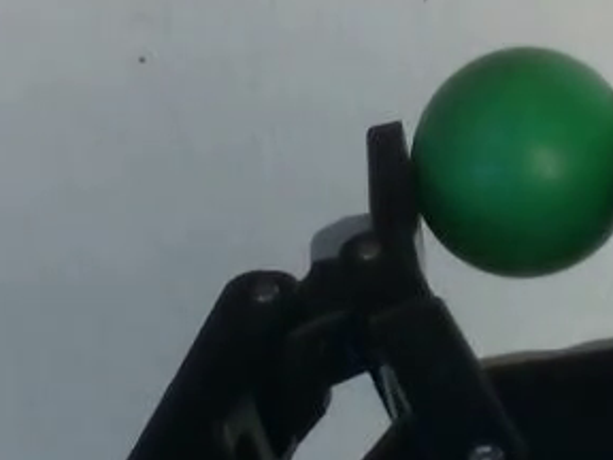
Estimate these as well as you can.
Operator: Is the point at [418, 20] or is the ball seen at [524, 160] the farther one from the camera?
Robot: The point at [418, 20].
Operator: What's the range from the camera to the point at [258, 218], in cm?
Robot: 54.8 cm.
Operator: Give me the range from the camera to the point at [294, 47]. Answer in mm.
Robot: 510 mm.
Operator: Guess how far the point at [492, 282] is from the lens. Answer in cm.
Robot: 54.7 cm.
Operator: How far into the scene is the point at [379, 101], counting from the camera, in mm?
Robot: 515 mm.
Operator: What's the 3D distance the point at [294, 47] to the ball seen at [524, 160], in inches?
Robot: 12.6 in.
